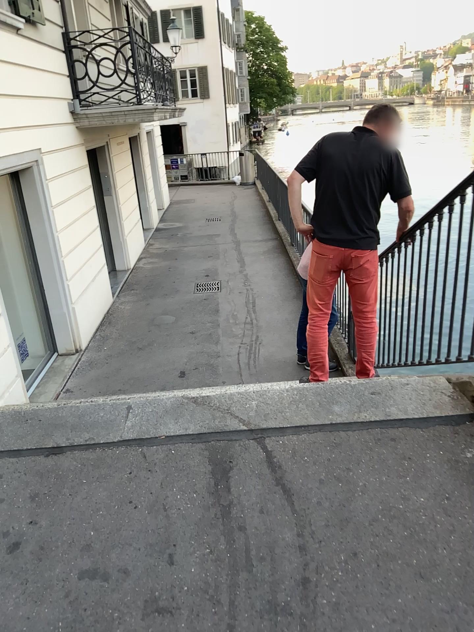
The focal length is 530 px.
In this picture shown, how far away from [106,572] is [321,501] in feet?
2.44

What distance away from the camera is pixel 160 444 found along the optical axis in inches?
86.7

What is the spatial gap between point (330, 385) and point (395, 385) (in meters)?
0.30

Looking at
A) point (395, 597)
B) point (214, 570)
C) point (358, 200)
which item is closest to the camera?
point (395, 597)

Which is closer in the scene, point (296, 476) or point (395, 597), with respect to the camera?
point (395, 597)

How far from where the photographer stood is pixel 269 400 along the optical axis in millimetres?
2414

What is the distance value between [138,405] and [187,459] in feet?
1.70

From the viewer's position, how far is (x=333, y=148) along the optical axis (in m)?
2.99

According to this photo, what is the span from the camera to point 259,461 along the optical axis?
2.06 metres

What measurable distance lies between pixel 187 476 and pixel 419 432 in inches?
37.6

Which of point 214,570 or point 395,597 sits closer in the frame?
point 395,597

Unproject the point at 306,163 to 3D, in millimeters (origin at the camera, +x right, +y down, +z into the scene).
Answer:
(396, -878, 3055)

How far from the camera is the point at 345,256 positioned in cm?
309

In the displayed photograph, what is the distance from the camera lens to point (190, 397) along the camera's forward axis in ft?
8.47

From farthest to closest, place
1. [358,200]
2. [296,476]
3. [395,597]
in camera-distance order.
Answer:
1. [358,200]
2. [296,476]
3. [395,597]

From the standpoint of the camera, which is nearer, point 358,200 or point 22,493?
point 22,493

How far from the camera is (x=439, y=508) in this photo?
177 cm

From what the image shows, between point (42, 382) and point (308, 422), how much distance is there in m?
3.46

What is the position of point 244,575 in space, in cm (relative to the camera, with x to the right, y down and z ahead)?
(2, 79, 158)

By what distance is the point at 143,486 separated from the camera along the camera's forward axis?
1971mm

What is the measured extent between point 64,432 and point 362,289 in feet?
6.09

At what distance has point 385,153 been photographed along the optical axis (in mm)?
2938

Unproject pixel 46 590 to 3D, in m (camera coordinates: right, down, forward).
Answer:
(-0.58, 0.83, 1.59)
